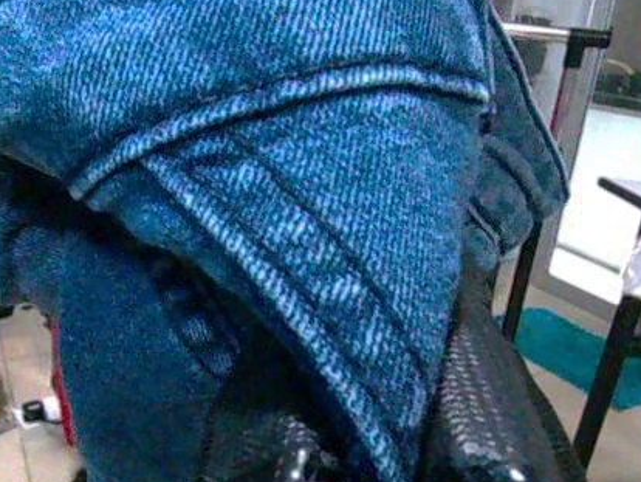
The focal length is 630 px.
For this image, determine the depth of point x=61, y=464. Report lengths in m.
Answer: 1.179 m
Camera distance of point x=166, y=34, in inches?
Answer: 2.6 in
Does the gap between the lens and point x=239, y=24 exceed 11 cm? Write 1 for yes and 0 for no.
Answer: 0
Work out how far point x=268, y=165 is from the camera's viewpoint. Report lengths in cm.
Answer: 6.3 cm
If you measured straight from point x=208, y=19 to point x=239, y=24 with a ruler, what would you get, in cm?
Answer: 0.3 cm
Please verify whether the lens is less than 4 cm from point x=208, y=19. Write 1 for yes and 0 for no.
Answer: 0
